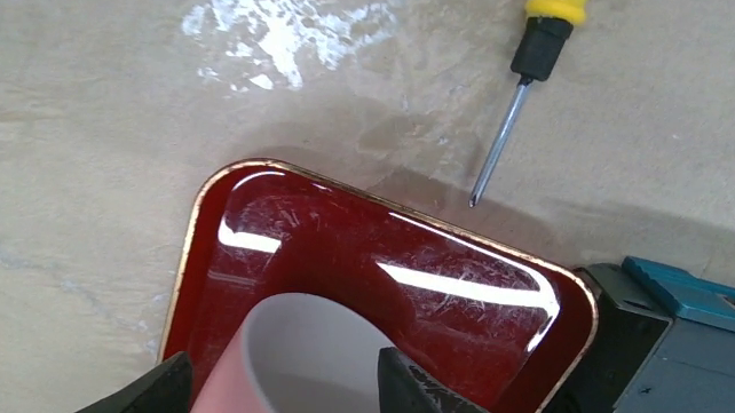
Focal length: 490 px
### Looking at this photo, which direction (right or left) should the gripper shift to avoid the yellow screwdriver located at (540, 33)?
left

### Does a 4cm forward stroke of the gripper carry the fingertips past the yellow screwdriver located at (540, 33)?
no

